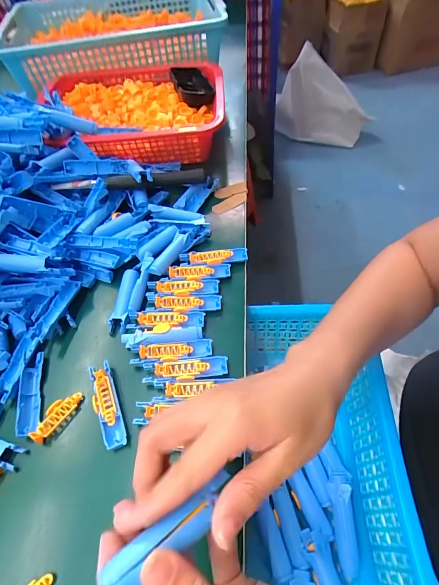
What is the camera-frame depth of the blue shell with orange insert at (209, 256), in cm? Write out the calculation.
Edges: (179, 260), (247, 254)
Actual size parallel to the image plane ≈ 7.8 cm
Size in pixels = √((247 − 179)² + (260 − 254)²) = 68 px
Focal length ≈ 330 px
Distance from the camera = focal length × actual size / size in pixels = 330 × 7.8 / 68 = 37.9 cm
